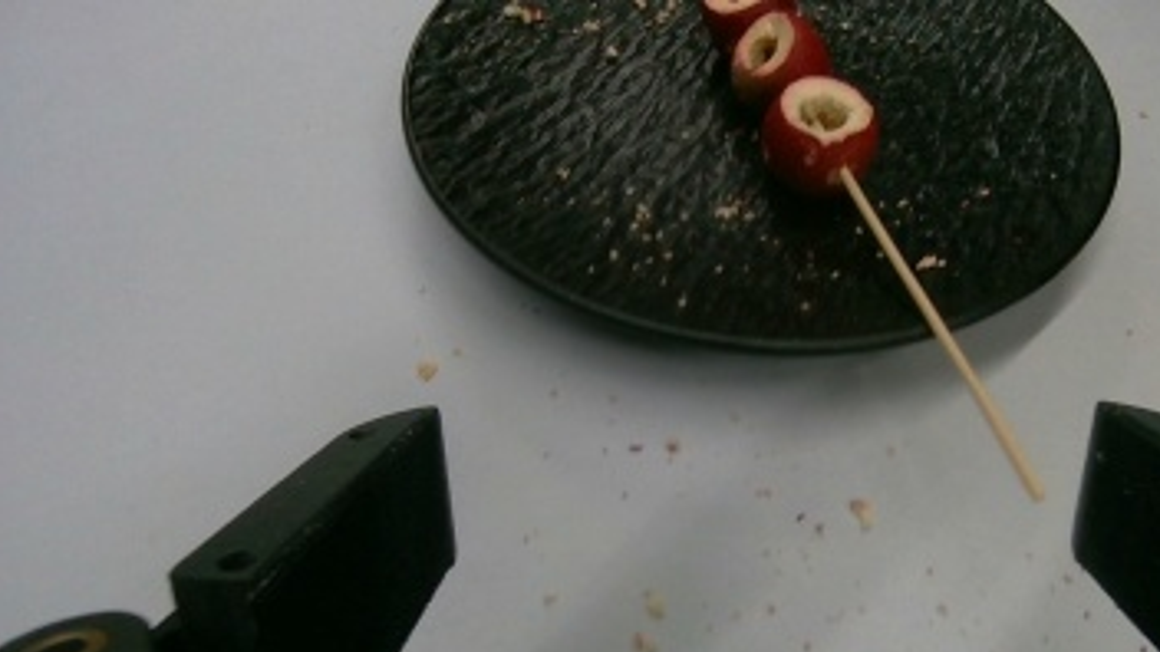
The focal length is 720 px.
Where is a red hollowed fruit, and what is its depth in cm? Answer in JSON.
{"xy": [822, 120], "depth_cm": 19.6}
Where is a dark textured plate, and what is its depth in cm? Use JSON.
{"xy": [584, 136], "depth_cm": 20.9}
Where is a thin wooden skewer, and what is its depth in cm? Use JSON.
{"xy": [986, 403], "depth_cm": 17.3}
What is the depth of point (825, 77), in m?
0.208
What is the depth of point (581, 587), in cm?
15.3
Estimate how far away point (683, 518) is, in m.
0.162
